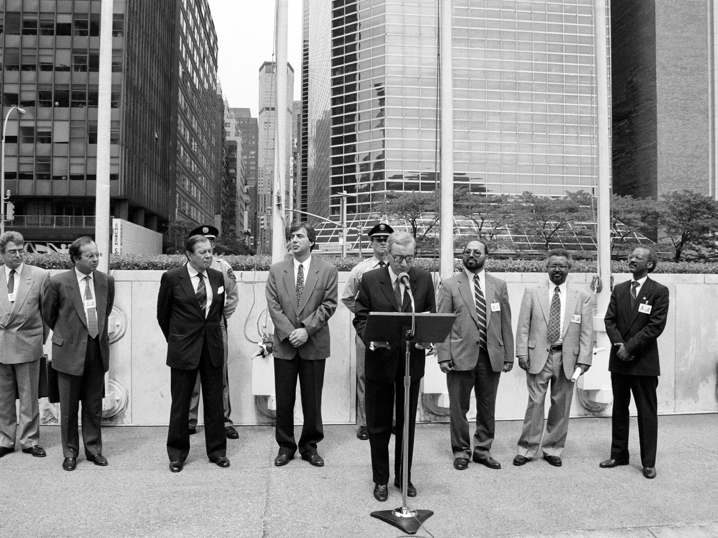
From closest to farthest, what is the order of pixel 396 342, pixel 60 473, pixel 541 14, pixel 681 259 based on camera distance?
pixel 396 342 → pixel 60 473 → pixel 681 259 → pixel 541 14

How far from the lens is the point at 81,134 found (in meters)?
47.2

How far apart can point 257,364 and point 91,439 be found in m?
1.91

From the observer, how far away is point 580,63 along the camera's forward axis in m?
55.2

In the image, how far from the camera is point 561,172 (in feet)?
182

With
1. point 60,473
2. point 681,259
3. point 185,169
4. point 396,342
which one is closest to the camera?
point 396,342

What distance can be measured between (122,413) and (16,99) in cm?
4965

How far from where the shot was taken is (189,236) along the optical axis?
5868 mm

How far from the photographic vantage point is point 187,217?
76139 mm

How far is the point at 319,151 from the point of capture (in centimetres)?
7669

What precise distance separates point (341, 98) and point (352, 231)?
14.5 meters

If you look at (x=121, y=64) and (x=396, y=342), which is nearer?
(x=396, y=342)

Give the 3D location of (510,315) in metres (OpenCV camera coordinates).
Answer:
(1.50, 0.46, 5.76)

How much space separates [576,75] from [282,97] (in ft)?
181

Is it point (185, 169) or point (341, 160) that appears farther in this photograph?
point (185, 169)

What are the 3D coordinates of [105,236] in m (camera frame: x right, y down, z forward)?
(-3.01, -0.39, 6.84)

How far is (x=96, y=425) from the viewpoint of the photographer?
18.3ft

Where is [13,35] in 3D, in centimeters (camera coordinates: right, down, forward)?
(-2817, -1904, 4697)

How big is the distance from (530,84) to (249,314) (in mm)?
54836

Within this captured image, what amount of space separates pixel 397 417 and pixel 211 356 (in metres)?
1.90

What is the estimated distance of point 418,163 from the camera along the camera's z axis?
58.3 meters

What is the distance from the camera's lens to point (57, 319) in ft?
18.1

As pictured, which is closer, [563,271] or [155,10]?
[563,271]
